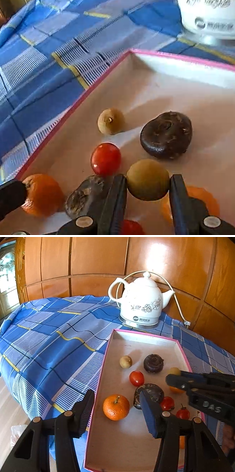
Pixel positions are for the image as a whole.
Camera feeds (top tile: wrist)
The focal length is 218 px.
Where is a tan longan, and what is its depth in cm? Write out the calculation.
Position in the image: (148, 180)
Edges: (126, 180), (169, 180)
Apparent span = 169 - 126 = 43 px
True span ≈ 2.4 cm
Distance = focal length · true span / apparent span = 218 · 2.4 / 43 = 12.2 cm
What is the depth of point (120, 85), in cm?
26.5
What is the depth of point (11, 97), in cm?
30.4
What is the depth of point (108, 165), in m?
0.177
